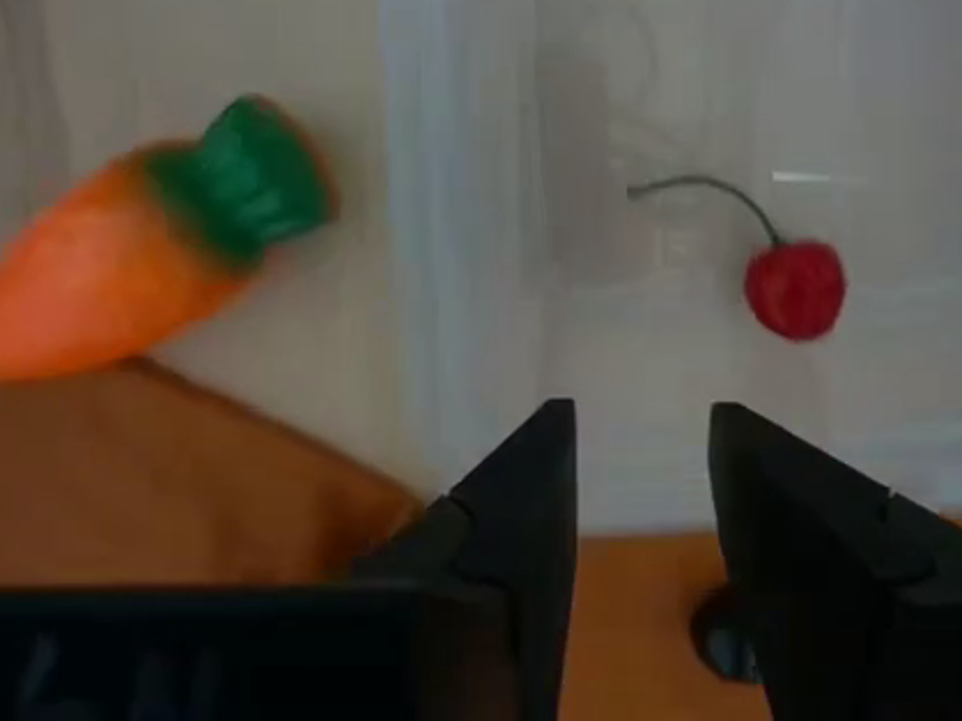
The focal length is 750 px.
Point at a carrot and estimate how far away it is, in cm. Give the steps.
Location: (127, 269)
Edge pixels: (94, 173), (178, 331)
Size in the image = √((178 − 94)² + (331 − 173)²) = 179 px
Real size ≈ 3.6 cm
Depth = focal length × real size / size in the image = 750 × 3.6 / 179 = 15.1 cm
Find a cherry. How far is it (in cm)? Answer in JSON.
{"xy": [795, 290], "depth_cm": 17.4}
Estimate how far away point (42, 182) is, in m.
0.178
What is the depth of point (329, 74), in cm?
17.7
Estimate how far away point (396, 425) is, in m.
0.198
